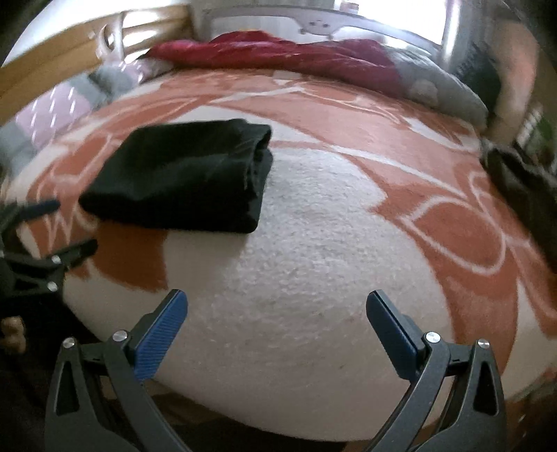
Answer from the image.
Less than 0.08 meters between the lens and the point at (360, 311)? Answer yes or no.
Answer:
no
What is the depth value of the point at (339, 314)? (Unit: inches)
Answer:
I'd estimate 7.2 inches.
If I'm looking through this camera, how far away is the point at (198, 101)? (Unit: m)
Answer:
It's about 0.522 meters away.
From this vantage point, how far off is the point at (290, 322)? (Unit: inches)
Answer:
7.0 inches from the camera.
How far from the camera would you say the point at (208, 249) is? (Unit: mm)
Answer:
It's about 221 millimeters away.
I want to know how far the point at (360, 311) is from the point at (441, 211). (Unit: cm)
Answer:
About 23.9 centimeters, straight-line.
